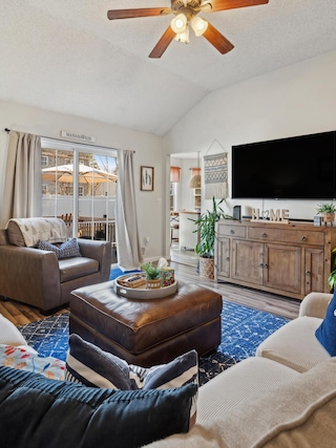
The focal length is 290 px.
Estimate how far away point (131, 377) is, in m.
0.773
